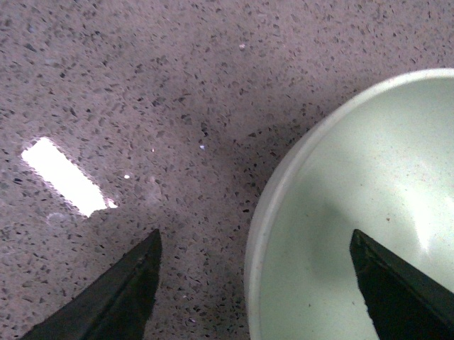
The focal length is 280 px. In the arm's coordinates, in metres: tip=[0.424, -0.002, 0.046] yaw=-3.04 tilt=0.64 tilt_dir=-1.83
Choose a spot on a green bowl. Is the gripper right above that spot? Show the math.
Green bowl: pixel (371, 170)
Going straight down, the gripper lands at: (228, 227)
Error right in the image: about 0.065 m
Error up in the image: about 0.028 m
Image right, in the arm's axes = (cos(yaw), sin(yaw)) = (cos(-3.04), sin(-3.04)) = (-0.995, -0.101)
Image up, in the arm's axes = (-sin(yaw), cos(yaw)) = (0.101, -0.995)
Move = error right * image right + error up * image up = 0.065 * (-0.995, -0.101) + 0.028 * (0.101, -0.995) = (-0.062, -0.034) m
Goal = tip + move = (0.424, -0.002) + (-0.062, -0.034) = (0.362, -0.036) m
Distance to move = sqrt((-0.062)^2 + (-0.034)^2) = 0.071 m
Lined up (within 0.02 m)? 0.071 >= 0.02, so no
